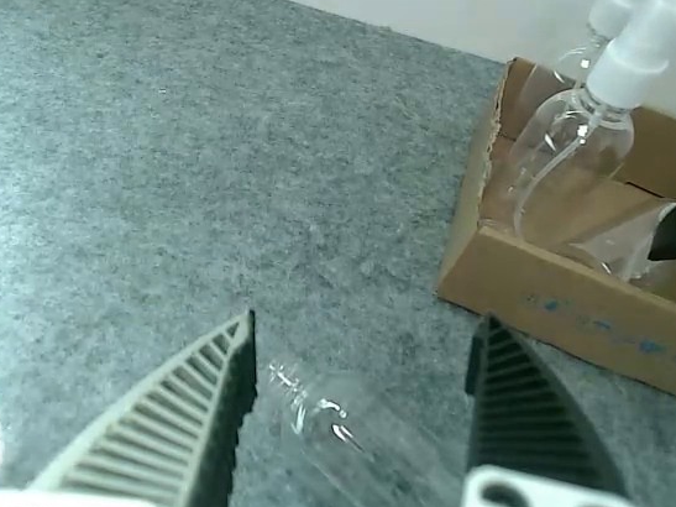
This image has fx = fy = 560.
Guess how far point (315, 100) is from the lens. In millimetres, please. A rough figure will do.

About 380 millimeters.

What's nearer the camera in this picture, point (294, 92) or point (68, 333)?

Point (68, 333).

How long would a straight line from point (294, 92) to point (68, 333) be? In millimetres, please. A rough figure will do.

About 219 millimeters.

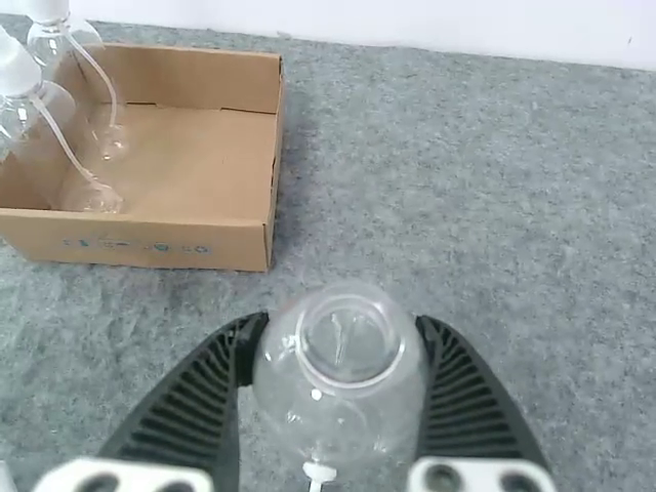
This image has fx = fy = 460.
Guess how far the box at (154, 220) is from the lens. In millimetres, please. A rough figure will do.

About 256 millimeters.

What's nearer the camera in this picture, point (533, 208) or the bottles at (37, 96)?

The bottles at (37, 96).

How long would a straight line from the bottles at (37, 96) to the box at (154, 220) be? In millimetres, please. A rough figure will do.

About 92 millimeters.

